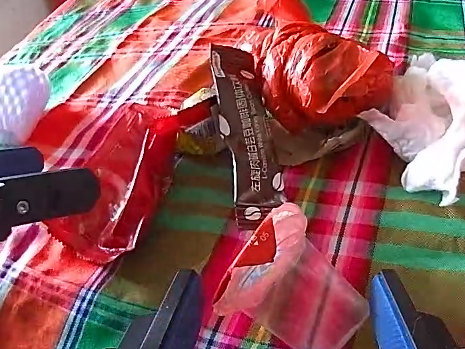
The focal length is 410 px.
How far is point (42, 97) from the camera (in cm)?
24.9
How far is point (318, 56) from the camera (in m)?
0.173
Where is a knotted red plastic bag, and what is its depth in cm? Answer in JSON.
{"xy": [318, 78], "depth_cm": 17.1}
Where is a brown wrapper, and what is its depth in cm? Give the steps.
Location: (244, 129)
Endpoints: (223, 138), (268, 130)
Size in pixels = √((268 − 223)² + (138 − 130)²) = 46 px
Real size ≈ 2.1 cm
Depth = focal length × real size ÷ size in pixels = 410 × 2.1 ÷ 46 = 18.7 cm
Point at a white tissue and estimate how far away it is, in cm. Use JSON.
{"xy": [451, 120], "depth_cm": 15.9}
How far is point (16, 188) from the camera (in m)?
0.126
